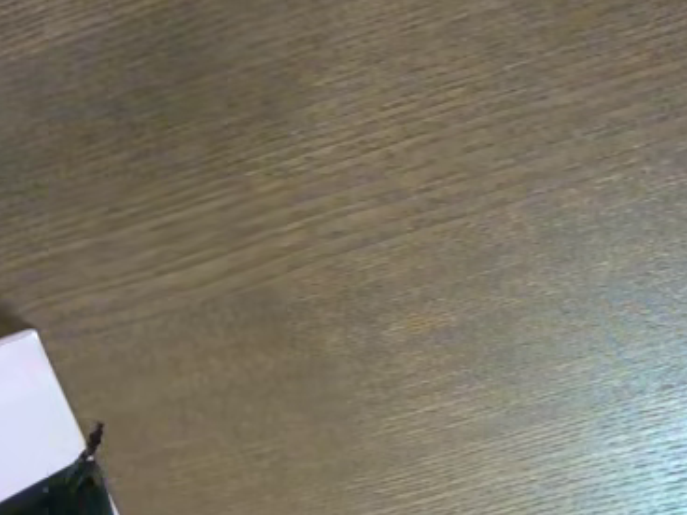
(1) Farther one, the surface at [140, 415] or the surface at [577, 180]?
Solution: The surface at [140, 415].
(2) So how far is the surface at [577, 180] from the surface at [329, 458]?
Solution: Approximately 0.142 m.
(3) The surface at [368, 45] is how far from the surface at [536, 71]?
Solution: Approximately 0.060 m.
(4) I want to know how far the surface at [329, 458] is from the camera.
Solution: Approximately 0.238 m.
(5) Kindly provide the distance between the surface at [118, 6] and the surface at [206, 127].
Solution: Approximately 0.053 m.
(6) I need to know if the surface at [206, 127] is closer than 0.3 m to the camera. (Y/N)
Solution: Y.
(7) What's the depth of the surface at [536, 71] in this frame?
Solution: Approximately 0.209 m.
